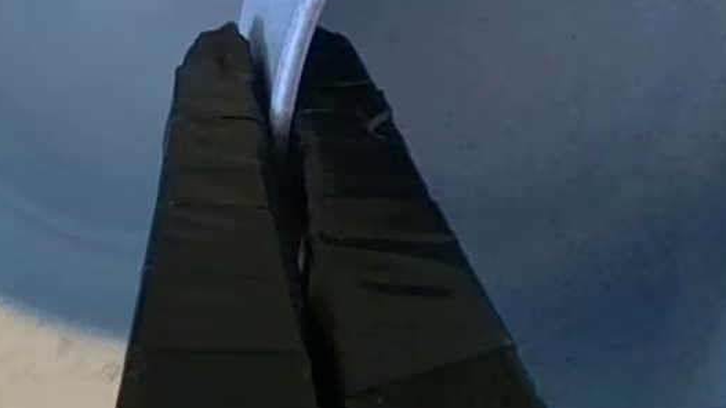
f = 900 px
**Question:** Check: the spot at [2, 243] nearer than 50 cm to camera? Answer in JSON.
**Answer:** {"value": true}

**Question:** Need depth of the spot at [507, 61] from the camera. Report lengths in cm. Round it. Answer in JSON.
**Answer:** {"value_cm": 18}

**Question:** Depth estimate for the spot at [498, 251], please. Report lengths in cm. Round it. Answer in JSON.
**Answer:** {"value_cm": 19}

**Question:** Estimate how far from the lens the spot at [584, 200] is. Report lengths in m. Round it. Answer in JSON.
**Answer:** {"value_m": 0.19}

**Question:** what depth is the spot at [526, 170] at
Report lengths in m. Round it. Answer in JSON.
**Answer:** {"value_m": 0.19}

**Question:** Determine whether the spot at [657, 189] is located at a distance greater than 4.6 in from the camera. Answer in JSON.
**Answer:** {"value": true}

